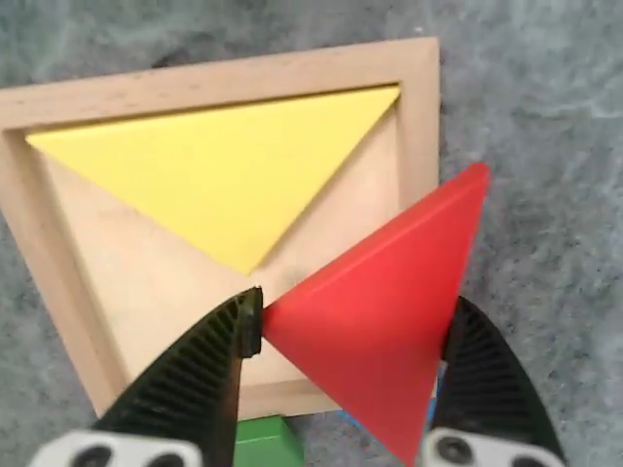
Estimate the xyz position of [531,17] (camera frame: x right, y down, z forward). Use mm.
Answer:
(64, -60, 126)

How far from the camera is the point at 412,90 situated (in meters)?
0.12

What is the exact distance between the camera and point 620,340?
0.603 feet

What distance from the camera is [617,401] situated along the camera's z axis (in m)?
0.20

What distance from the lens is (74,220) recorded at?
0.453ft

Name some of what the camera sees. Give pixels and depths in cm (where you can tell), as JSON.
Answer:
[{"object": "tray", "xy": [196, 82], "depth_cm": 11.8}, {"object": "yellow triangle", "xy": [225, 175], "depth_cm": 12.9}, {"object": "red triangle", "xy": [389, 311]}]

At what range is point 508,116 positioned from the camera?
0.14m

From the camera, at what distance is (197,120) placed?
0.12 metres

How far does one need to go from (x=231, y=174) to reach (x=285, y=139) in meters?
0.02

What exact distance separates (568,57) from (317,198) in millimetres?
86

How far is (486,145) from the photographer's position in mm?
142

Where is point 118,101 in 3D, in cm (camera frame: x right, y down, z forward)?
(-5.0, -3.4, 11.9)

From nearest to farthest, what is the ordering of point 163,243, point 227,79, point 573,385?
1. point 227,79
2. point 163,243
3. point 573,385

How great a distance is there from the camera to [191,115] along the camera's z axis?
4.77 inches

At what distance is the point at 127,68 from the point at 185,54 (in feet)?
0.05

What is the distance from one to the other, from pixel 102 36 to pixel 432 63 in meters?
0.09

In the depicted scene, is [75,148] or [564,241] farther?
[564,241]

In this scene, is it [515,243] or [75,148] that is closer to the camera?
[75,148]
